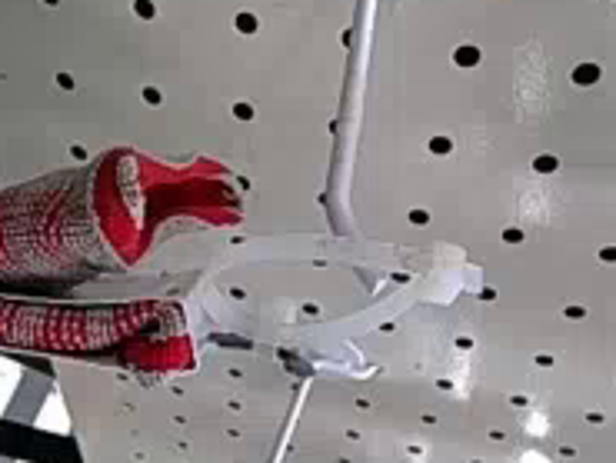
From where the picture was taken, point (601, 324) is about 0.256 meters away.
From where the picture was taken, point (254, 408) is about 0.342 meters away.
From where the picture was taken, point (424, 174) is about 0.225 meters away.
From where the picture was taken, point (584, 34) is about 0.188 meters away.
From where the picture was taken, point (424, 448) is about 0.336 meters away.
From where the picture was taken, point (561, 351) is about 0.269 meters away.
